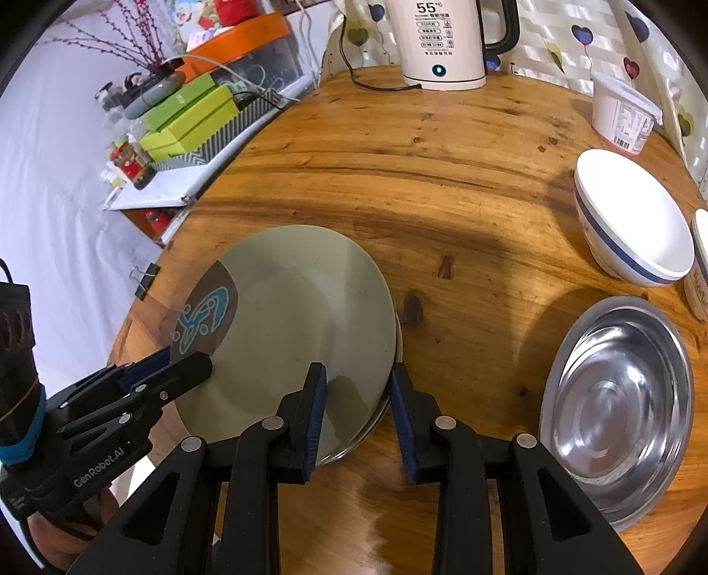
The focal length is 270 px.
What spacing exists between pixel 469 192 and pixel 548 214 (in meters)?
0.07

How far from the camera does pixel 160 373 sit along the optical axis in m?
0.12

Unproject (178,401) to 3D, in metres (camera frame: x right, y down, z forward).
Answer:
(-0.114, 0.066, 0.142)

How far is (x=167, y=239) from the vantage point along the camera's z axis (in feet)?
2.49

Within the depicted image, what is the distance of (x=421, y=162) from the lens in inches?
9.18

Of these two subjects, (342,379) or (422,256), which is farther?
(422,256)

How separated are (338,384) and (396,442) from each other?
2.00 inches

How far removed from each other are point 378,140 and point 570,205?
0.21 meters

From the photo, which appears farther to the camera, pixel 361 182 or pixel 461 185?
pixel 361 182

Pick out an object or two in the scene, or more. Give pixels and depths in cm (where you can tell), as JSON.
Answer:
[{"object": "steel bowl", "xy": [617, 408]}, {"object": "blue band", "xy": [621, 253]}, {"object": "lidded white tub", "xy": [622, 113]}, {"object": "desk", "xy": [442, 176], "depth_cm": 21.8}]

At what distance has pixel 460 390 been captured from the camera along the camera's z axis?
0.14 m

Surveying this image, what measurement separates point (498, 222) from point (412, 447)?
17.7 centimetres

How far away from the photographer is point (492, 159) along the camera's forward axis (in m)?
0.21

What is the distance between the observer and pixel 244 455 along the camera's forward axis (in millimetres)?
61

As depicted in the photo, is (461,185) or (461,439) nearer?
(461,439)

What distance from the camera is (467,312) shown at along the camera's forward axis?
160 mm

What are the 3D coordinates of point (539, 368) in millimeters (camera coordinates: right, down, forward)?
(111, 41, 131)

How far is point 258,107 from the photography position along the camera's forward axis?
16.42 inches
